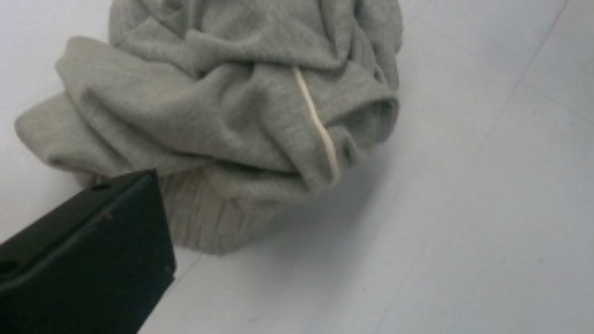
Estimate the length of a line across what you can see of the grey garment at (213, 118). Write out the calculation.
Actual span ≈ 15.7 cm
Edges: (19, 118), (395, 118)
Span in the image = 395 - 19 = 376 px
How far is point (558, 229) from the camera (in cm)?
26.8
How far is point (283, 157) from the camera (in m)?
0.173
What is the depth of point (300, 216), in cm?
23.7
